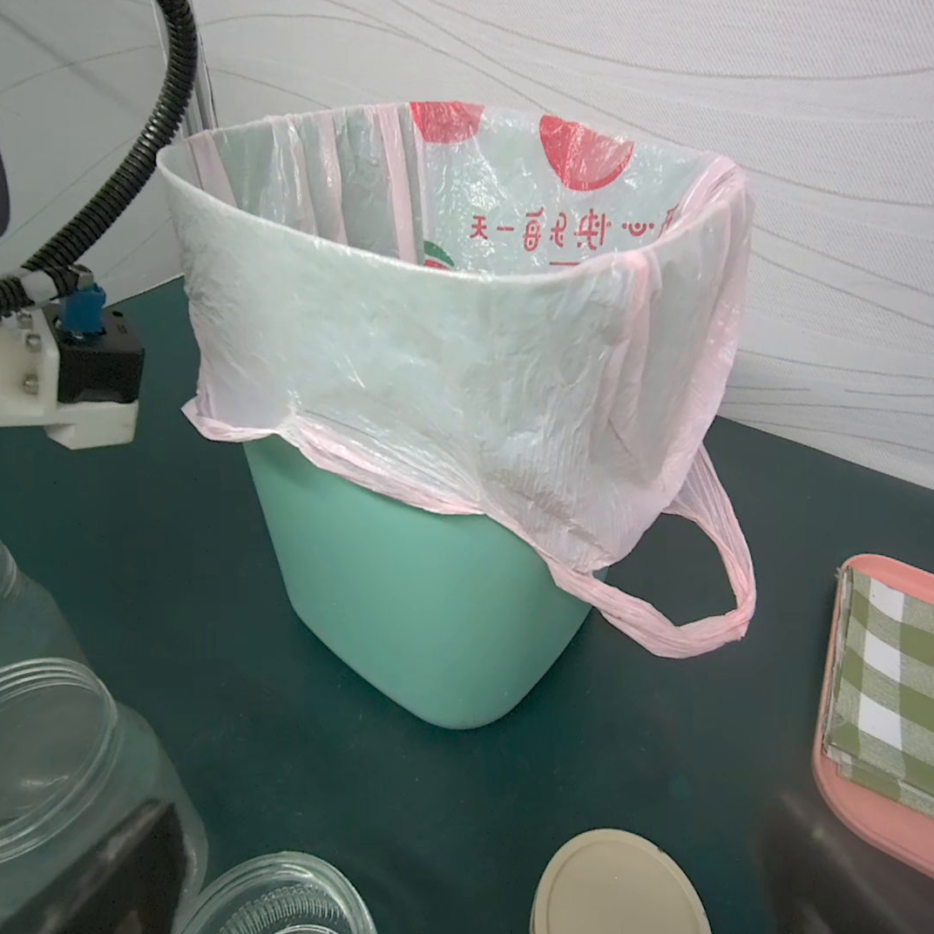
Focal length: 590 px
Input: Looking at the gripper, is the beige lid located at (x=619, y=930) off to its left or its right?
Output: right
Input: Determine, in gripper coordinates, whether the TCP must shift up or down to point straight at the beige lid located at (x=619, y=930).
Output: down
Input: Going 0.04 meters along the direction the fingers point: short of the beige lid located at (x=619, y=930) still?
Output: yes
